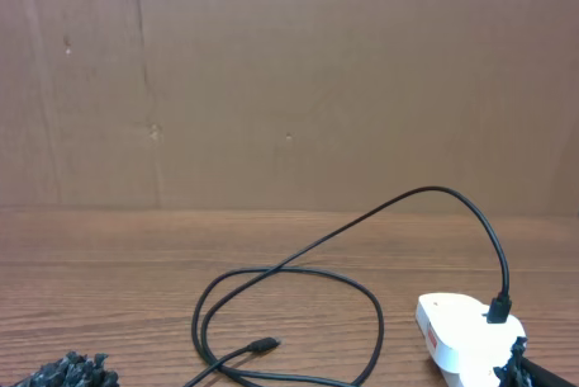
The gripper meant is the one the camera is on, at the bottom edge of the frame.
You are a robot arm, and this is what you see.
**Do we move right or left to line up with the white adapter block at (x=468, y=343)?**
Right.

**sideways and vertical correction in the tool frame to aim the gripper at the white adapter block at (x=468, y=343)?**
Right: 0.119 meters, down: 0.130 meters.

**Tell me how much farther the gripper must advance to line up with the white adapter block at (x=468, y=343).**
0.166 meters.

